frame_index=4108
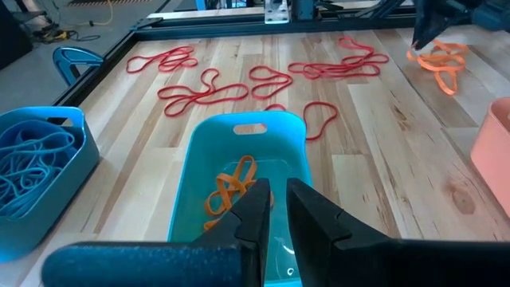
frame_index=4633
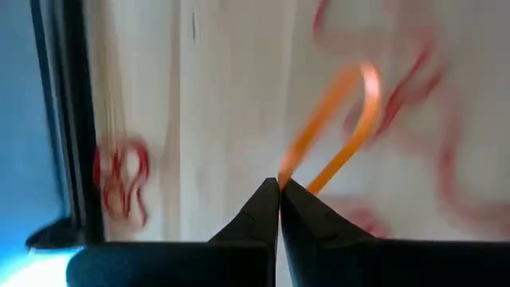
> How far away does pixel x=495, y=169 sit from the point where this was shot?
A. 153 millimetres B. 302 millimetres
A
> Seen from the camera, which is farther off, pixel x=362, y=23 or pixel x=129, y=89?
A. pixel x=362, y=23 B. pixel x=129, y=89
B
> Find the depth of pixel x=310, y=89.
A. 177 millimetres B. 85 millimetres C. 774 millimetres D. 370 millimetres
A
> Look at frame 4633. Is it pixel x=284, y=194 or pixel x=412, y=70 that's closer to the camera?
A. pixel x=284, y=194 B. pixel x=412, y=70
A
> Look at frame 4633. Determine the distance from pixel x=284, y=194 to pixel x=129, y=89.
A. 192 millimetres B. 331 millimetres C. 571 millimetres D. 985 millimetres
A
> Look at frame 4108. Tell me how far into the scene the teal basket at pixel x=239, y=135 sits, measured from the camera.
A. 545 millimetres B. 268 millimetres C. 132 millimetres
B
